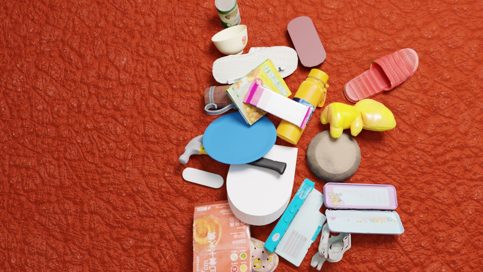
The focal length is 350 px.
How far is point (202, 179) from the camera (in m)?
1.097
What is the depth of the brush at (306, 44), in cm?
111.0
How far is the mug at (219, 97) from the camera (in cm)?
108.8
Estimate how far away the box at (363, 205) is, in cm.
98.7
